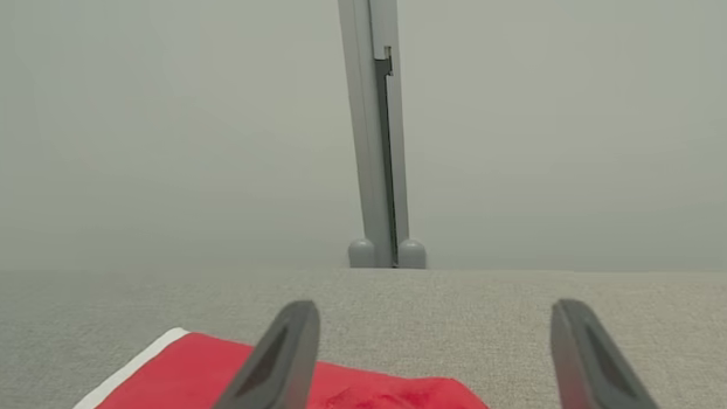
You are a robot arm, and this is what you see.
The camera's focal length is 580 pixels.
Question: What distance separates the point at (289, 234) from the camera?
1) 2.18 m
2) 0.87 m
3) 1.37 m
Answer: 2

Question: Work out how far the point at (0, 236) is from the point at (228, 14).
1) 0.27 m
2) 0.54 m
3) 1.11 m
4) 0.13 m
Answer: 2

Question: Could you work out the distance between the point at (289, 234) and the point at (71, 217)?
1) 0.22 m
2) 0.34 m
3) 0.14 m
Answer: 2

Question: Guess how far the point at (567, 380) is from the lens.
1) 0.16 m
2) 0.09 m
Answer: 2

